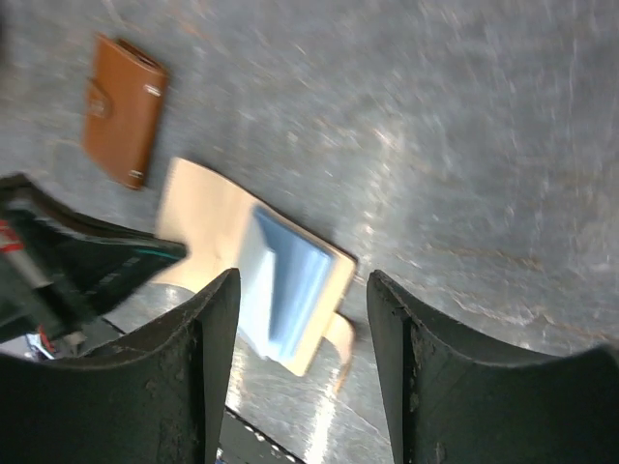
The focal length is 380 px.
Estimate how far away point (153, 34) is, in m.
0.288
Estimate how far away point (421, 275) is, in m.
0.215
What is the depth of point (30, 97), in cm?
40.4
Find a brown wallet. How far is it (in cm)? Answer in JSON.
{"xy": [128, 82], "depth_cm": 28.8}
